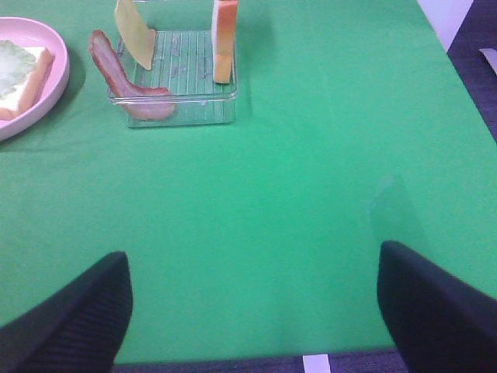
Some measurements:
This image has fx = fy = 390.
how much further forward from fingertips to the pink-red bacon strip
A: 30.6 centimetres
B: 66.4 centimetres
C: 14.1 centimetres
A
In the image, to point at the pink-red bacon strip, up or down for the end effector?
A: down
B: up
B
If I want the jaws centered on the cheese slice at (225, 11) vertically in the wrist view, how far up or down do I go?
A: 8.3 centimetres up
B: 8.3 centimetres down
A
How far past the fingertips, in the pointing direction, is the cheese slice at (225, 11)?
A: 4.7 centimetres
B: 8.9 centimetres
C: 16.7 centimetres
D: 31.7 centimetres
D
The gripper needs to line up with the pink-red bacon strip; what side-to-side move does that take?
A: 13.7 centimetres to the left
B: 13.7 centimetres to the right
A
